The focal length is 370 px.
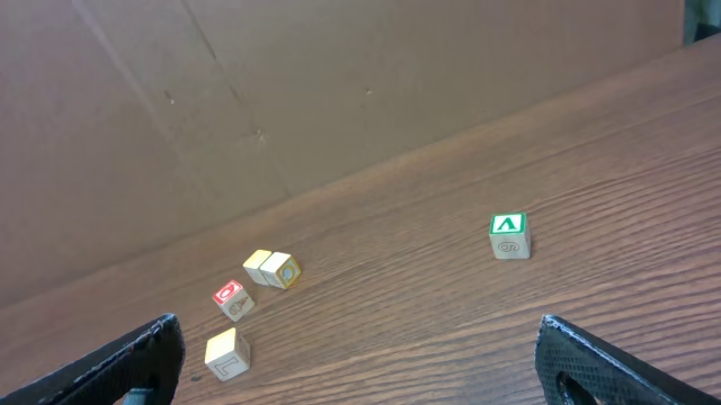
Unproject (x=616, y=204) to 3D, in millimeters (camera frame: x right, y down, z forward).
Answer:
(246, 3, 343)

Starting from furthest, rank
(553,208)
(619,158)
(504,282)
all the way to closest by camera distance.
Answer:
(619,158) > (553,208) > (504,282)

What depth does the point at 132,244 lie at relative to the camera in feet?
2.323

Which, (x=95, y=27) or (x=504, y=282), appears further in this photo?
(x=95, y=27)

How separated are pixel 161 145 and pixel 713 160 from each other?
720 mm

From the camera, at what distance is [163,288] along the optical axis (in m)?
0.558

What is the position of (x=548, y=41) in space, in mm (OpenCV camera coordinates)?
(288, -242, 547)

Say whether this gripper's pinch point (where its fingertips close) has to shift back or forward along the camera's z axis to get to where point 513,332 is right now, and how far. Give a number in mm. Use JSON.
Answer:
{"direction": "forward", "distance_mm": 181}

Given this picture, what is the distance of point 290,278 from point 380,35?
1.215 feet

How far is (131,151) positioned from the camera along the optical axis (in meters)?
0.615

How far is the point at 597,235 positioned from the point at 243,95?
507 millimetres

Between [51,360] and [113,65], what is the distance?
1.429 ft

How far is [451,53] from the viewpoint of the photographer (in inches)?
21.75

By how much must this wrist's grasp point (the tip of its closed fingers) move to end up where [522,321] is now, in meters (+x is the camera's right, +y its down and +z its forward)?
(0.128, 0.058, 0.187)

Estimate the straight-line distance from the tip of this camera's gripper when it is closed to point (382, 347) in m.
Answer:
0.236

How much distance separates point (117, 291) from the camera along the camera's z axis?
61.2 centimetres

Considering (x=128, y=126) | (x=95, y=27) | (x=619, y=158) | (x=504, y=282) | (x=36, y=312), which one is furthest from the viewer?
(x=36, y=312)

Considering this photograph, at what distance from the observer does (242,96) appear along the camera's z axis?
0.575 m

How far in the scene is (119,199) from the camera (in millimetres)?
660

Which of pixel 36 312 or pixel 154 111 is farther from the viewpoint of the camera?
pixel 36 312

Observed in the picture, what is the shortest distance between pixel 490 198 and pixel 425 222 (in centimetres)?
8.1

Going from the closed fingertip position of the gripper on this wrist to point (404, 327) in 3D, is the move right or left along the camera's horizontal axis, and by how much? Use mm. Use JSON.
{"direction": "right", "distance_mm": 42}

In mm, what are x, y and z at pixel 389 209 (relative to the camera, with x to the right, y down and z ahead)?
(43, 12, 495)

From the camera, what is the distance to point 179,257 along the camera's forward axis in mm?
633

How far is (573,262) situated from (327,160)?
419 mm

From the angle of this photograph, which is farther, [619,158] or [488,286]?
[619,158]

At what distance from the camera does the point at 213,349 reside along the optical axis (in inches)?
13.60
